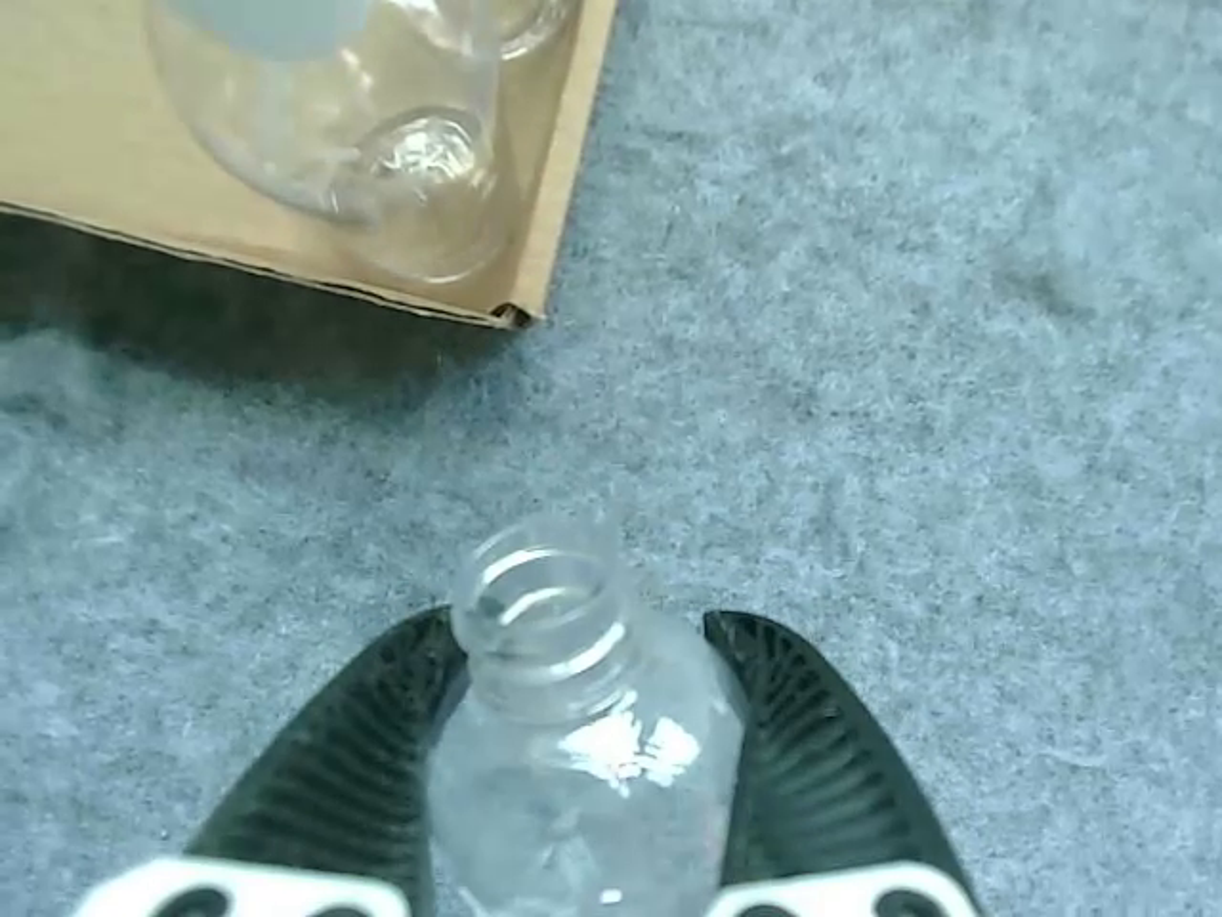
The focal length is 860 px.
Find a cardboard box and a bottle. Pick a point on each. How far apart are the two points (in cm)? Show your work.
Cardboard box: pixel (100, 157), depth ≈ 17.9 cm
Bottle: pixel (350, 109), depth ≈ 18.4 cm
Gap across the image ≈ 5.2 cm
Depth gap = 18.4 - 17.9 = 0.5 cm
Straight-line distance = sqrt(gap across the image^2 + depth gap^2) = sqrt(5.2^2 + 0.5^2) = 5.2 cm
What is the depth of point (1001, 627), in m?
0.208
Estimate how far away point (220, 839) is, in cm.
7.7
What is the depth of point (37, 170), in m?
0.178
